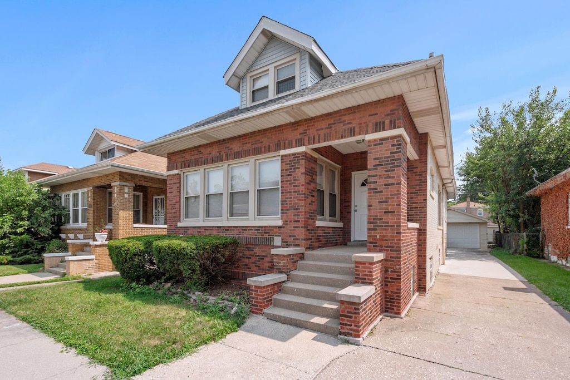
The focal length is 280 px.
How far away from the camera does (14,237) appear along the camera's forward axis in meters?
12.6

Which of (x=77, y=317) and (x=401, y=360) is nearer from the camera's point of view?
(x=401, y=360)

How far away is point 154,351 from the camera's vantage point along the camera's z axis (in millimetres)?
3559

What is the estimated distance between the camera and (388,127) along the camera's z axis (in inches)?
206

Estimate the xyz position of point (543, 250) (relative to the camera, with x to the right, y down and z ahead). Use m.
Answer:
(13.93, 3.25, 15.05)

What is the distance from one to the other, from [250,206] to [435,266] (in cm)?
656

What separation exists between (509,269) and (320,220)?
975 centimetres

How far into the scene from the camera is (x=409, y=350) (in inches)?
147

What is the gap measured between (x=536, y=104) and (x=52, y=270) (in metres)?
29.7

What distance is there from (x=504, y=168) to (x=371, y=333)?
21.8 meters

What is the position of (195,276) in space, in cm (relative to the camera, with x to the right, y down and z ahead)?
(-192, 187, 600)

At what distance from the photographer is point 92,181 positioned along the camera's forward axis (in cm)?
1226

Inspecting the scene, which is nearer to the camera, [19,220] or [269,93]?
[269,93]

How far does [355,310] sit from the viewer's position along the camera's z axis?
156 inches

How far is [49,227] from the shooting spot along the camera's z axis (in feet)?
44.9

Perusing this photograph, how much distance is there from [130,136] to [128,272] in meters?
11.1

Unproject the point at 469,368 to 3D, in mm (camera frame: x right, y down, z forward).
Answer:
(2173, 2097, 3283)

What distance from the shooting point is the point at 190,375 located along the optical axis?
311cm

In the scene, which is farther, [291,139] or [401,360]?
[291,139]

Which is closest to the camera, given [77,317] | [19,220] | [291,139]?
[77,317]

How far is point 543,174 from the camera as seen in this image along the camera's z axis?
1777 cm

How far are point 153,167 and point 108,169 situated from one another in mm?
1748

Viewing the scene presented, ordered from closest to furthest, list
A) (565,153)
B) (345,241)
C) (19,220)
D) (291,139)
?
(291,139) < (345,241) < (19,220) < (565,153)
